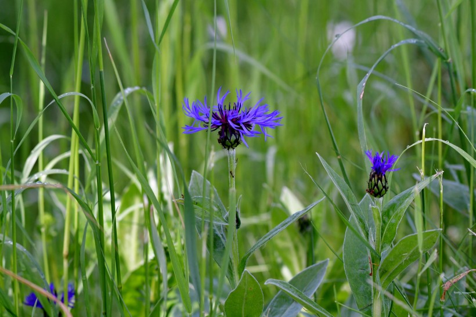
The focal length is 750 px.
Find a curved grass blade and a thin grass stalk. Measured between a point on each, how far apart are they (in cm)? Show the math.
Curved grass blade: at (166, 231), depth ≈ 43.6 cm
Thin grass stalk: at (97, 158), depth ≈ 46.2 cm
Difference in the image plane ≈ 6.2 cm
Depth difference = 46.2 - 43.6 = 2.6 cm
Distance = √(difference in the image plane² + depth difference²) = √(6.2² + 2.6²) = 6.7 cm
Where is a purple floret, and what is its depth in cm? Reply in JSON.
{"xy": [231, 118], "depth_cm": 44.5}
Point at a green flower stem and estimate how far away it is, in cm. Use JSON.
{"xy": [233, 212], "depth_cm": 41.2}
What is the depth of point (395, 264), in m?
0.438
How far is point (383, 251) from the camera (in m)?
0.449
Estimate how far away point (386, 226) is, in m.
0.443
